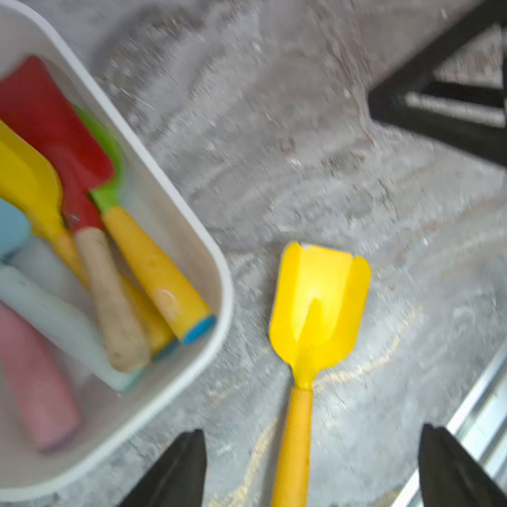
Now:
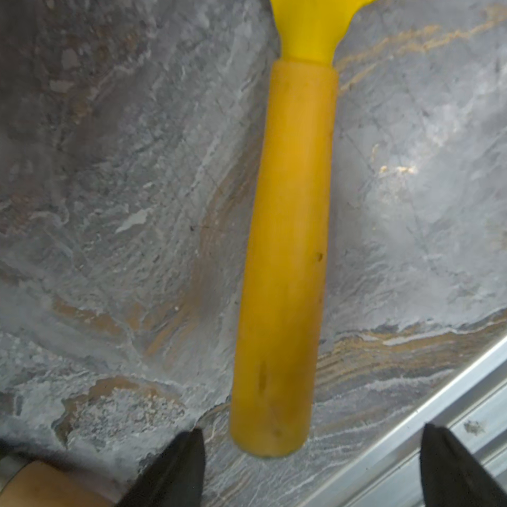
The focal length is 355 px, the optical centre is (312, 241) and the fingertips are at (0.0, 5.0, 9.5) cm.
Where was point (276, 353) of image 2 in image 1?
out of view
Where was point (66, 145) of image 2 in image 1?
[206, 415]
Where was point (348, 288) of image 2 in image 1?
[315, 482]
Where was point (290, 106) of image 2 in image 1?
[298, 405]
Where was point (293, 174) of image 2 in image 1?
[298, 429]
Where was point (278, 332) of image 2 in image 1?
[293, 496]
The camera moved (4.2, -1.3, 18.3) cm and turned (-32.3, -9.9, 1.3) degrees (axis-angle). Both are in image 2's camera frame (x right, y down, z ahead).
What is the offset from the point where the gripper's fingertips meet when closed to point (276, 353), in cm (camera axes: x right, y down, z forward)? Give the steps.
Same point in image 1: out of view, so can't triangulate
Depth by eye ≈ 8.9 cm
Right of the camera = (x − centre x) × depth ÷ focal length = (276 − 312) × 8.9 ÷ 355 = -0.9 cm
Down from the camera = (y − centre y) × depth ÷ focal length = (353 − 241) × 8.9 ÷ 355 = 2.8 cm
From the fingertips = (right, down, depth) − fingertips = (-0.9, 2.8, 8.9) − (0.0, 5.0, 9.5) = (-0.9, -2.2, -0.6) cm
If I closed now, would that point be between the fingertips? no
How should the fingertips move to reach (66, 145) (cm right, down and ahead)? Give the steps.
Same point in image 1: (206, 415)
Lens distortion: small
With the camera's turn undone = (206, 415) rotated by (32.3, 9.9, -1.3) degrees = (280, 202)
Parallax in x = 280 − 66 = 214 px
Pixels from centre = 280 − 312 = -32 px
Depth = (focal length × move right − pixels from centre × move ahead) ÷ parallax = (355 × 4.2 − (-32) × 18.3) ÷ 214 = (1491 − (-585.6)) ÷ 214 = 2076.6 ÷ 214 = 9.7 cm
Right of the camera = (x − centre x) × depth ÷ focal length = (66 − 312) × 9.7 ÷ 355 = -6.7 cm
Down from the camera = (y − centre y) × depth ÷ focal length = (145 − 241) × 9.7 ÷ 355 = -2.6 cm
From the fingertips = (right, down, depth) − fingertips = (-6.7, -2.6, 9.7) − (0.0, 5.0, 9.5) = (-6.7, -7.6, 0.2) cm
If I closed now, would that point be between the fingertips? no
